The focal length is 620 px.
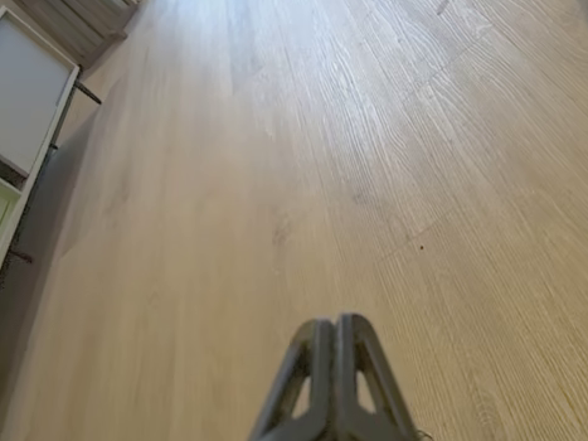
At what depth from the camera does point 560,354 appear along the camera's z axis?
0.571 metres

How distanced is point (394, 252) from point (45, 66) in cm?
215.1

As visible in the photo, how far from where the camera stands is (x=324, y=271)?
92.1cm

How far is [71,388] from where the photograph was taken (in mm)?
1337

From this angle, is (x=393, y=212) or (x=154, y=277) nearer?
(x=393, y=212)

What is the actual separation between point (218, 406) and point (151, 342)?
31.4cm

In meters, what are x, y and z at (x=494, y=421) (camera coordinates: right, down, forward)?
(0.192, 0.193, 0.583)

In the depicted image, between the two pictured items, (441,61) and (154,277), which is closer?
(441,61)

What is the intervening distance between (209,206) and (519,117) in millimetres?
734

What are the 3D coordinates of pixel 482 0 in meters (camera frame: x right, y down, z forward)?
(0.318, -0.369, 1.037)

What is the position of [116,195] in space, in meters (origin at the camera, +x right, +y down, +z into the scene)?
(-0.524, -0.070, 1.886)

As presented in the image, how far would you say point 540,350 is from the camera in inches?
23.26

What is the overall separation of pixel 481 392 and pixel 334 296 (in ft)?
0.971

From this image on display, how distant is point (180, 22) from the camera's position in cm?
261.9

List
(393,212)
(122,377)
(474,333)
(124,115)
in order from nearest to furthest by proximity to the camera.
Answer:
1. (474,333)
2. (393,212)
3. (122,377)
4. (124,115)

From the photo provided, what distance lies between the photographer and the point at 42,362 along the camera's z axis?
1.543 meters

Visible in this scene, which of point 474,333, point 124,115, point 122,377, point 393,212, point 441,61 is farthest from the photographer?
point 124,115

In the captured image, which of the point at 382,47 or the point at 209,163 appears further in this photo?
the point at 209,163

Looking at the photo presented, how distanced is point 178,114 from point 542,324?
1488 millimetres

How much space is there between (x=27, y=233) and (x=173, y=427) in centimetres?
168.3

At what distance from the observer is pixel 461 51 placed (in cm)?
99.6

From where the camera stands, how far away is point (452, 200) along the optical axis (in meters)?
0.807

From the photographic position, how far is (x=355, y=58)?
4.142 feet
